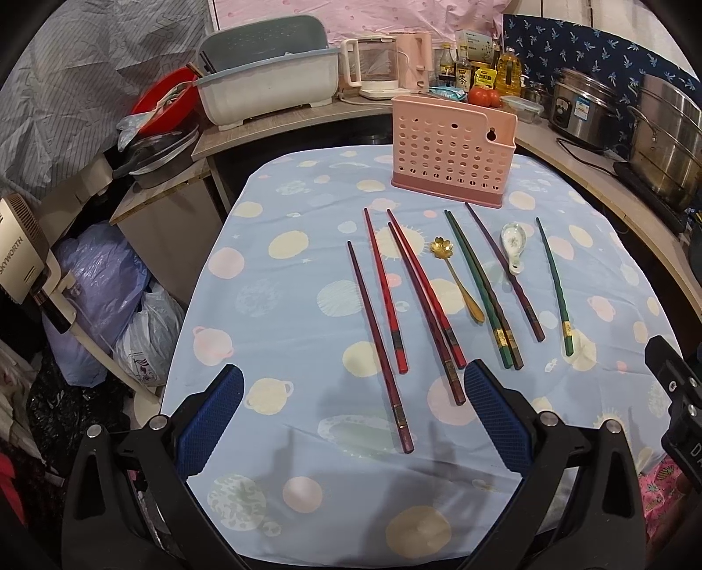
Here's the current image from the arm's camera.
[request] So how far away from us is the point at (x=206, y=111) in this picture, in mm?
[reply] Depth: 542 mm.
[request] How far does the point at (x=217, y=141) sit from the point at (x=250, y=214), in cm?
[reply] It comes to 34.1 cm.
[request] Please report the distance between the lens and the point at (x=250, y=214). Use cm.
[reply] 38.6 cm, roughly.
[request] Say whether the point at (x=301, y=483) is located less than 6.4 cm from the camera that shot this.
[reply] Nope
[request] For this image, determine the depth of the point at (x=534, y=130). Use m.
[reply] The point at (x=534, y=130) sits about 0.597 m away.
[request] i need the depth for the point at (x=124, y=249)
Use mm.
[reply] The point at (x=124, y=249) sits about 655 mm away.
